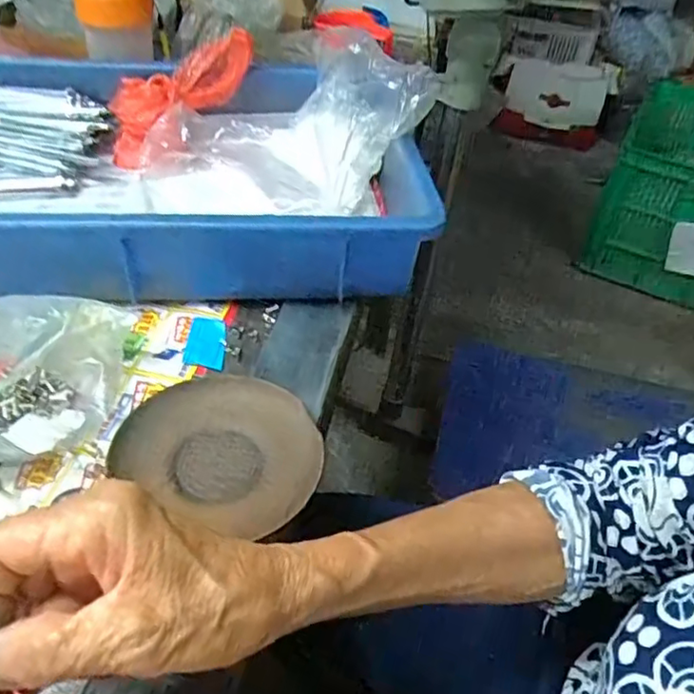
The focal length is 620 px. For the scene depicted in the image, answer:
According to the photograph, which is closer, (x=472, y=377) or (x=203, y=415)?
(x=203, y=415)

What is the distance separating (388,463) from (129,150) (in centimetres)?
81.5

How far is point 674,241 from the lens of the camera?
5.430ft

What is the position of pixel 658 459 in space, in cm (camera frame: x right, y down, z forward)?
(14.8, 5.4, 29.4)

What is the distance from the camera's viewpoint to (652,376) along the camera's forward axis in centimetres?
138.9

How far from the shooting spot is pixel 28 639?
191 millimetres

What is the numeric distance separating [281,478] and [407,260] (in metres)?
0.184

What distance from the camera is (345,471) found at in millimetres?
1199

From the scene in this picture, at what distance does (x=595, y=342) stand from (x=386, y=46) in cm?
129.0

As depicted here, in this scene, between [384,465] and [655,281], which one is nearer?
[384,465]

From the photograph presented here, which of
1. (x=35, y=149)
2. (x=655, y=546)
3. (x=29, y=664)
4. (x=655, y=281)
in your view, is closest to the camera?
(x=29, y=664)

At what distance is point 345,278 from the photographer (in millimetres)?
447

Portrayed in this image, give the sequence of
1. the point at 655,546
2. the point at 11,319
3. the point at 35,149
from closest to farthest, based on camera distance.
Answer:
the point at 655,546, the point at 11,319, the point at 35,149

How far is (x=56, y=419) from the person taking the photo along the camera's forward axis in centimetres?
37.5

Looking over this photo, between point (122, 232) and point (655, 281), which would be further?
point (655, 281)

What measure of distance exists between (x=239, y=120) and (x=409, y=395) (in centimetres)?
75.1

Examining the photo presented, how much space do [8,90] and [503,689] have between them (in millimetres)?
661

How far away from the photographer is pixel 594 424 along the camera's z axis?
47.64 inches

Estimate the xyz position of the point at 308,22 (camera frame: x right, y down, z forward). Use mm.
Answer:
(-53, -447, 849)

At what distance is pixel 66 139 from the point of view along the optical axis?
0.576 m

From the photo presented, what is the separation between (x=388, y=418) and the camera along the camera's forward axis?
1.285 metres

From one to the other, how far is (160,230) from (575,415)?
1021mm

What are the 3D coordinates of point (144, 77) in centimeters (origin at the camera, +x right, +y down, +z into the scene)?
(-19.8, -26.4, 60.3)
